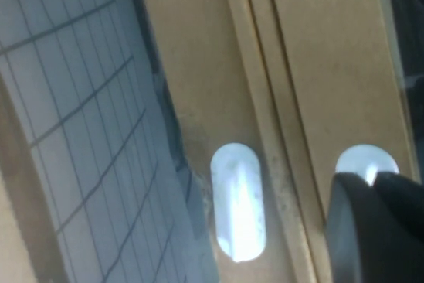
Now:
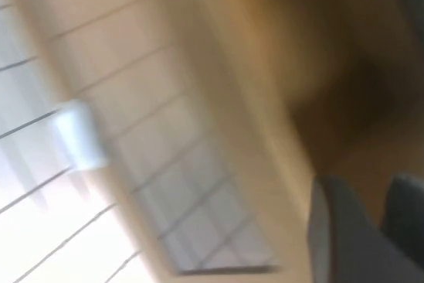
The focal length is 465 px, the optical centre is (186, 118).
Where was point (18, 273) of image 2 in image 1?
out of view
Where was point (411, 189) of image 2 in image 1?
on the gripper
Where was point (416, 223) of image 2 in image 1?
on the gripper
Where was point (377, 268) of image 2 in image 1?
on the gripper
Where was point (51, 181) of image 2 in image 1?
out of view
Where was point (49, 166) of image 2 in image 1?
out of view
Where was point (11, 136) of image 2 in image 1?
out of view
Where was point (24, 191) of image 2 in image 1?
out of view
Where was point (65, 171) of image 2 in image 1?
out of view
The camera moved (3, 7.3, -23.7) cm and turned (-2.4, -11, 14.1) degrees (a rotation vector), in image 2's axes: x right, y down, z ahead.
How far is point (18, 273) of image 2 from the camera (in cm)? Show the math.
Match in image 1: out of view, so can't triangulate
Depth by eye ≈ 33.7 cm
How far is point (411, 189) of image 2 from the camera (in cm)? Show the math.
Match in image 1: it moves with the camera, so can't triangulate
Depth by eye ≈ 10.4 cm
